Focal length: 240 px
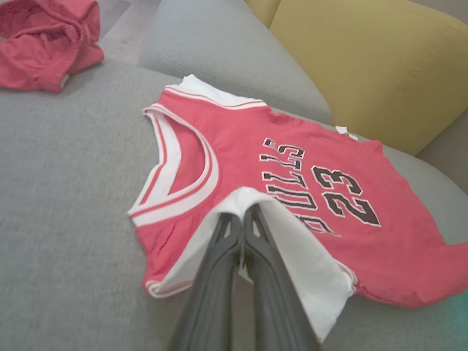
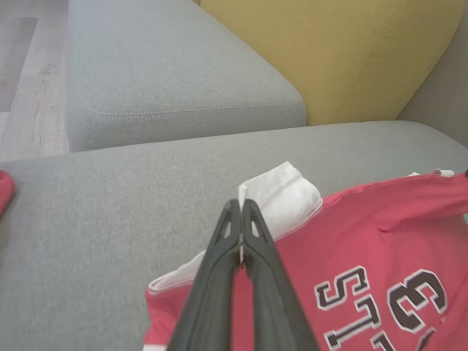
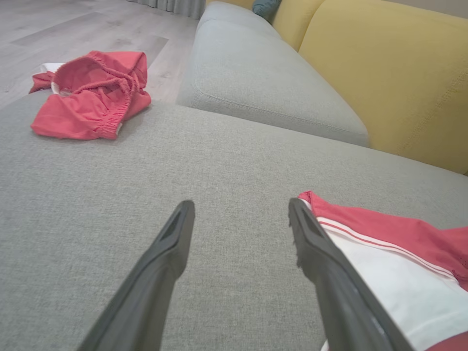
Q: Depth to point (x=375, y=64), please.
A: around 798mm
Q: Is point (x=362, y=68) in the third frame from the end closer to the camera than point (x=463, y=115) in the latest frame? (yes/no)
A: no
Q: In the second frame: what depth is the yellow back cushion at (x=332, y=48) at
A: around 600mm
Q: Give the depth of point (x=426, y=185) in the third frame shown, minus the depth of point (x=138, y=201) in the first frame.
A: 216mm
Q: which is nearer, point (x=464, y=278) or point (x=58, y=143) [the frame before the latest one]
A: point (x=464, y=278)
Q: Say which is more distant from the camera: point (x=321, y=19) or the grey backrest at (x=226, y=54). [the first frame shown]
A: point (x=321, y=19)
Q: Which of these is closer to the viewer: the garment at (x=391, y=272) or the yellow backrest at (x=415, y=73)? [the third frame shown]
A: the garment
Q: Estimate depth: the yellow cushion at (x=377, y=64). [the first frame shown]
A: around 670mm
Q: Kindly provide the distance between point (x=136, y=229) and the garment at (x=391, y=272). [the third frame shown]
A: around 237mm
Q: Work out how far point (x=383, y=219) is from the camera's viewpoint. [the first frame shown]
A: around 301mm
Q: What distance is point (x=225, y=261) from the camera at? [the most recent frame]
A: around 205mm
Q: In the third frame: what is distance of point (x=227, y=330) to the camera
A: around 169mm
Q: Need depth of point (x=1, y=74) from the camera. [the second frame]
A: around 1072mm
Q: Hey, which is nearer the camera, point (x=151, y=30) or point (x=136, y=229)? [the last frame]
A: point (x=136, y=229)
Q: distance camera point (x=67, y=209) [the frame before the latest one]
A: around 243mm
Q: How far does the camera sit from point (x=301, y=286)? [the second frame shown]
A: around 213mm
